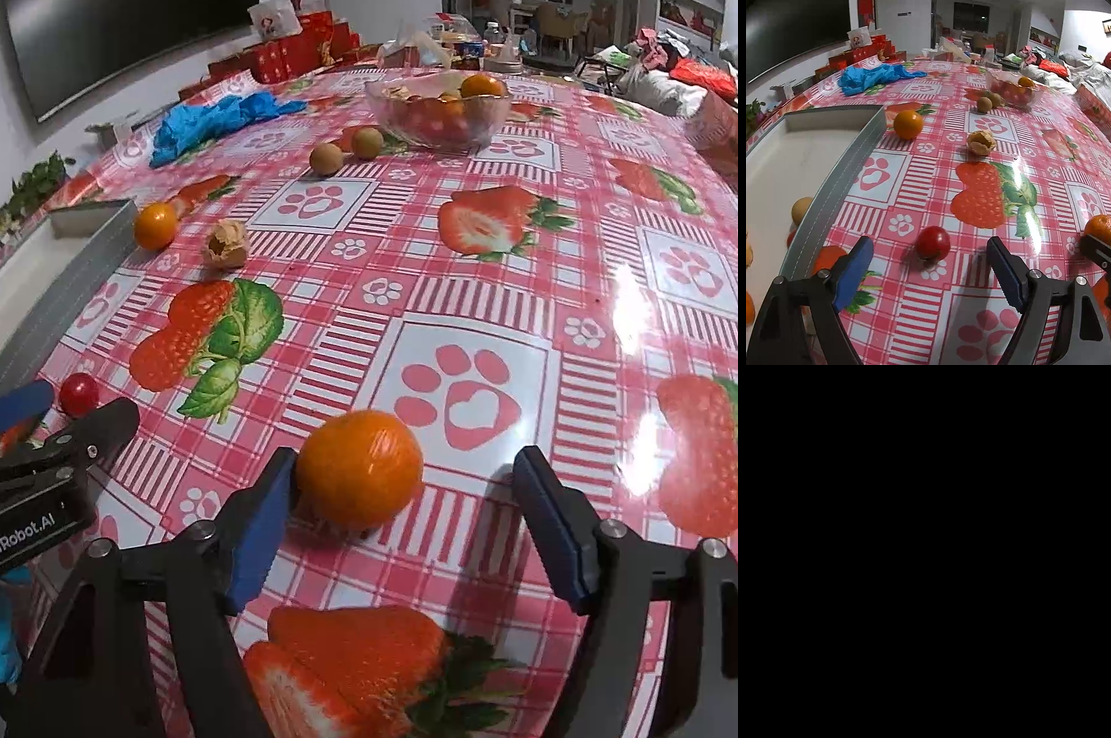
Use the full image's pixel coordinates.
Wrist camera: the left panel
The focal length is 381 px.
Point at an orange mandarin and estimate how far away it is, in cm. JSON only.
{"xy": [360, 469], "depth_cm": 9.7}
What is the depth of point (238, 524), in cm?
7.4
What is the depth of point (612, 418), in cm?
13.1
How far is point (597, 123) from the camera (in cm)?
33.6
